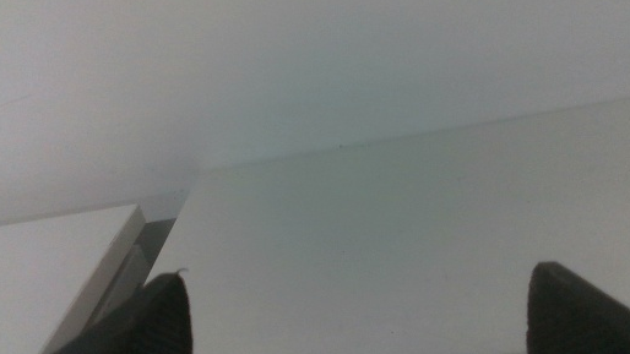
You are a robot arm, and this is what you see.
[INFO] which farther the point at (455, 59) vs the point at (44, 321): the point at (455, 59)
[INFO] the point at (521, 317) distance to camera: 35.9 cm
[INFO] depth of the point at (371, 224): 49.4 cm
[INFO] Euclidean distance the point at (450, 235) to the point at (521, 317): 10.7 cm
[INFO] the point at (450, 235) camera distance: 45.4 cm
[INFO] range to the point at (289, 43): 58.7 cm
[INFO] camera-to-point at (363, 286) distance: 42.5 cm
